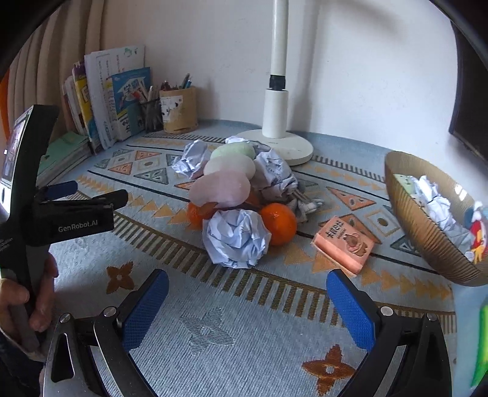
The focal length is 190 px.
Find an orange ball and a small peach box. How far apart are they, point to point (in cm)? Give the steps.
Orange ball: pixel (278, 218), depth ≈ 17.3 cm
Small peach box: pixel (338, 240), depth ≈ 16.5 cm
Gap in the image plane ≈ 6.3 cm
Depth gap = 17.3 − 16.5 = 0.8 cm
Straight-line distance = √(gap in the image plane² + depth gap²) = √(6.3² + 0.8²) = 6.4 cm
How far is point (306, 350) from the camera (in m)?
0.11
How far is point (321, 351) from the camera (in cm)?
10.6
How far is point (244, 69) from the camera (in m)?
0.36
